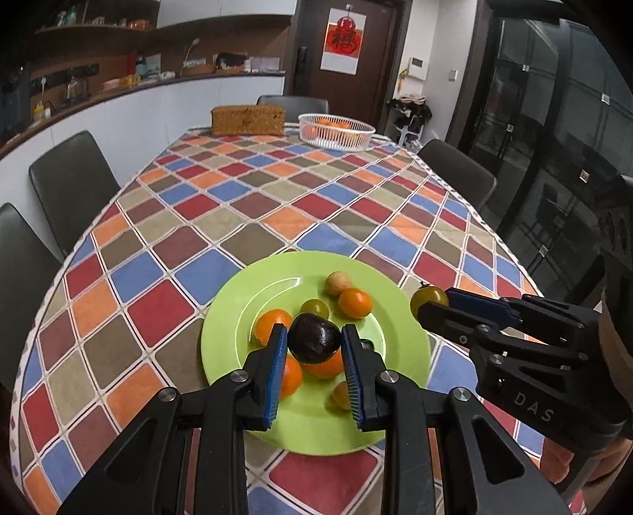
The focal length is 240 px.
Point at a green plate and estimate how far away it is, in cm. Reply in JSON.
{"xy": [311, 424], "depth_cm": 16.3}
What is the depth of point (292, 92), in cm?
173.5
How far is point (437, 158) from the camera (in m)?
0.701
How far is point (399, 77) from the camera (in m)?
1.575
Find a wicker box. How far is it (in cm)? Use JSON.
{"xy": [229, 120], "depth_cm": 66.8}
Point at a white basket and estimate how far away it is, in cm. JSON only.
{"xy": [355, 138], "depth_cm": 69.1}
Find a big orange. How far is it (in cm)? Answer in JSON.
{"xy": [262, 329], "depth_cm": 20.3}
